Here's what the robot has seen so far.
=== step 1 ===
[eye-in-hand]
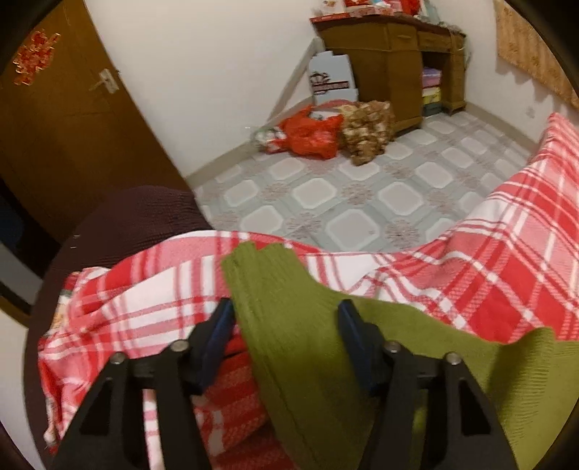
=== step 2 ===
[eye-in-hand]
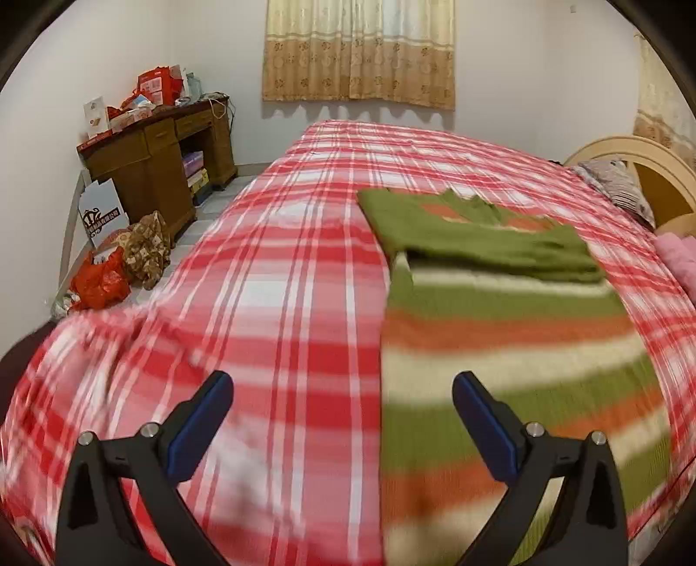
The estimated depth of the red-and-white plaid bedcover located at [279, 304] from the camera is 226 millimeters.
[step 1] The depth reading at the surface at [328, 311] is 104 millimeters.
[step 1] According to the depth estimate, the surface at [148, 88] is 757 millimeters from the camera.
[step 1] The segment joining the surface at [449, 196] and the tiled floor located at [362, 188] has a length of 416 millimeters.
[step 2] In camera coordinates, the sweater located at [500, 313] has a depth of 224 millimeters.
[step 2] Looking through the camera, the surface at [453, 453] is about 141 millimeters away.
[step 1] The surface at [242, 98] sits 1054 millimeters from the camera.
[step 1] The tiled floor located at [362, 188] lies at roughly 904 millimeters from the camera.
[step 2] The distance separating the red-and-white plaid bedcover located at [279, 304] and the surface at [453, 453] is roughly 180 millimeters.
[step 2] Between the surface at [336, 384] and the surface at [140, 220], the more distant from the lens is the surface at [140, 220].
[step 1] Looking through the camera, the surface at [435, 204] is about 752 millimeters away.
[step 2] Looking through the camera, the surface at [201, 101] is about 1245 millimeters away.
